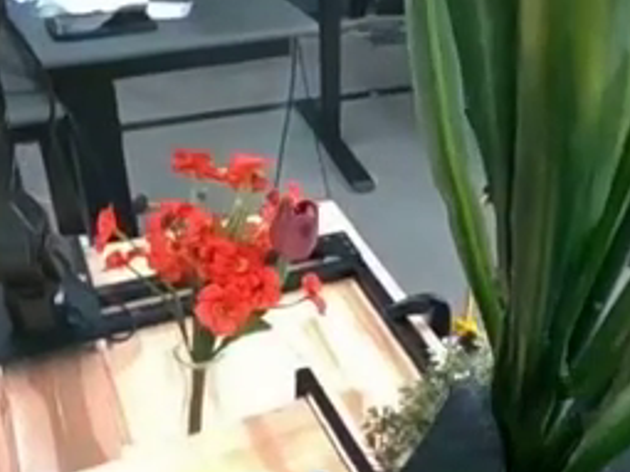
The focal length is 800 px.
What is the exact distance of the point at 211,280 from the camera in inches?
24.02

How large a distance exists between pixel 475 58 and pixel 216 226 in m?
0.545

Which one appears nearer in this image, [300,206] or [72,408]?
[300,206]

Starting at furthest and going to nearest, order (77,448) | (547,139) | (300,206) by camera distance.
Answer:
(77,448), (300,206), (547,139)

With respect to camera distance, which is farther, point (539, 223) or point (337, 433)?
point (337, 433)

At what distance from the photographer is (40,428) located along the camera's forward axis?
84.4 cm

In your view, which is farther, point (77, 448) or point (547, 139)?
point (77, 448)

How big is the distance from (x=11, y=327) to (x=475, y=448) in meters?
0.921

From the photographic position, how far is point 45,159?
135.2cm

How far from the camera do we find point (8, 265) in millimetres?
869

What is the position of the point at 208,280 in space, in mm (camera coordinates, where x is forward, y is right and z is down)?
(610, -75, 33)

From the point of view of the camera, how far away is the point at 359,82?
3.737 m

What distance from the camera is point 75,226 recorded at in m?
1.382

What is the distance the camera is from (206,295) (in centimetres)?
57.8

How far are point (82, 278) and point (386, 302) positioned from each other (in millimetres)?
351

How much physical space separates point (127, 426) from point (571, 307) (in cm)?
81.0

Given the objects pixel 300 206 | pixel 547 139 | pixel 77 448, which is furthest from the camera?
pixel 77 448

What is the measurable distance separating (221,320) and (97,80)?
852 millimetres

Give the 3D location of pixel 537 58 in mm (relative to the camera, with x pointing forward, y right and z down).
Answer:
(76, 21, -17)

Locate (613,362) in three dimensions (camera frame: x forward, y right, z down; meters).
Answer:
(0.080, 0.031, 0.013)

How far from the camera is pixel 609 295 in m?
0.082

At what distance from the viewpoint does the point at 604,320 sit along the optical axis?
0.081 meters
